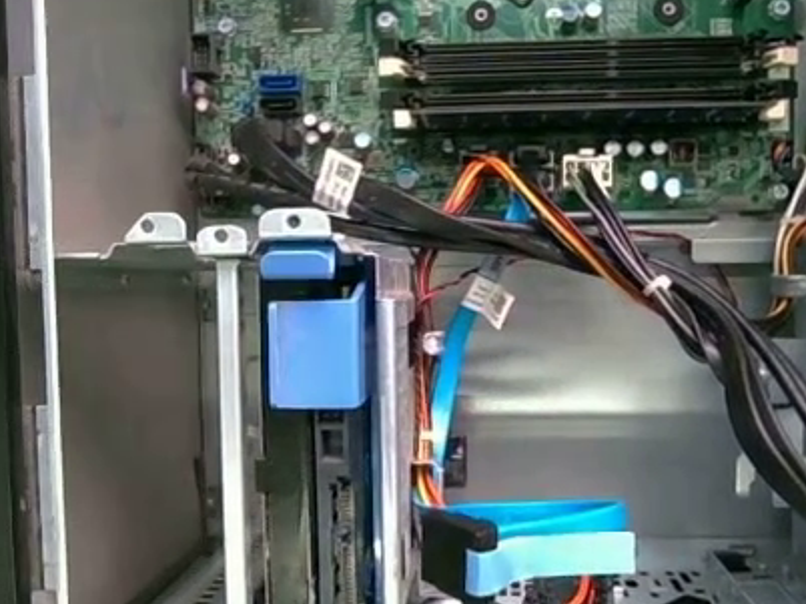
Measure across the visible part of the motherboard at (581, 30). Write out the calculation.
Real span ~ 24.1 cm
Edge pixels: (195, 30), (794, 30)
Span in pixels = 794 - 195 = 599 px
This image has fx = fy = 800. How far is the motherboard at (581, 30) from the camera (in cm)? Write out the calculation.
Depth = focal length * real span / span in pixels = 800 * 24.1 / 599 = 32.2 cm
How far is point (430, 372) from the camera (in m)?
0.275
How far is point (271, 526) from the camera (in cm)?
19.8
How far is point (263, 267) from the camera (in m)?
0.186
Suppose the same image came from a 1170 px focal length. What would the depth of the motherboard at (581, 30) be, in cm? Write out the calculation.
Depth = focal length * real span / span in pixels = 1170 * 24.1 / 599 = 47.1 cm
